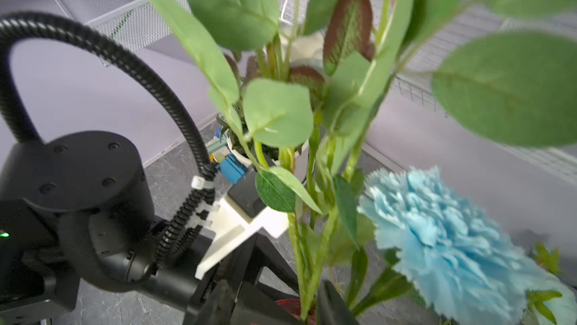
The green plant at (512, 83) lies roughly 103mm from the fingertips.
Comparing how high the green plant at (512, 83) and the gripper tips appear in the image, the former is higher.
